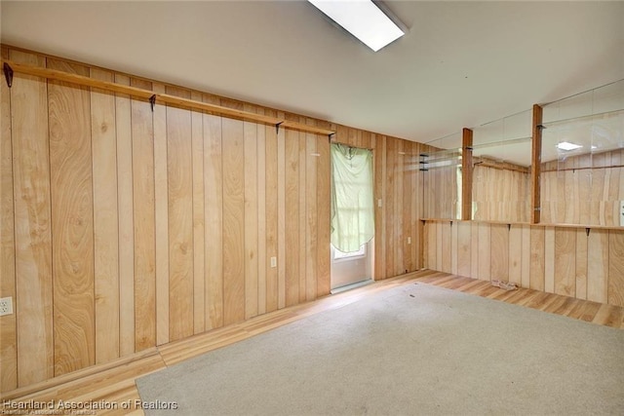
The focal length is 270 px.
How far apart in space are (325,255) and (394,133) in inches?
83.0

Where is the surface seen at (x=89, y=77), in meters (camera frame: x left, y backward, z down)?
(1.60, -1.93, -0.94)

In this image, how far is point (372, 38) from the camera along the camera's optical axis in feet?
5.78

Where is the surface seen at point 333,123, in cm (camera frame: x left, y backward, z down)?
(-28, -344, -108)

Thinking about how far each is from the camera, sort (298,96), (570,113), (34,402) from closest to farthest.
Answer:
(34,402), (298,96), (570,113)

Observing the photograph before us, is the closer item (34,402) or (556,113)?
(34,402)

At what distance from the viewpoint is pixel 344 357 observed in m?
2.02

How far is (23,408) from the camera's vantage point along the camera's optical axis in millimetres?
1606

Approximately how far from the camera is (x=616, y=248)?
2959 mm

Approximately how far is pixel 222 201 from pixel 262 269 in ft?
2.76

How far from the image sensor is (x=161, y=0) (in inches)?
56.1

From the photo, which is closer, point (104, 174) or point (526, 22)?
point (526, 22)

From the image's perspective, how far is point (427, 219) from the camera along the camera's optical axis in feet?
15.4

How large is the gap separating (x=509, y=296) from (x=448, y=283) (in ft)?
2.44

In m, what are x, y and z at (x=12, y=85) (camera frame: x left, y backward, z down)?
(1.92, -1.72, -0.79)

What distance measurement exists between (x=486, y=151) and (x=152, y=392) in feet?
16.2

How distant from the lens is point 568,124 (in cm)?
324

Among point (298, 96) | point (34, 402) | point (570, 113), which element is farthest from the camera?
point (570, 113)

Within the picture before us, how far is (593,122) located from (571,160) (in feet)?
1.48

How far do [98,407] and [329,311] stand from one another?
1.94 metres

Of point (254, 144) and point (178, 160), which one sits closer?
point (178, 160)

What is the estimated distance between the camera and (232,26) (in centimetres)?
164

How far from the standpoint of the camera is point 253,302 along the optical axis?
2793 millimetres
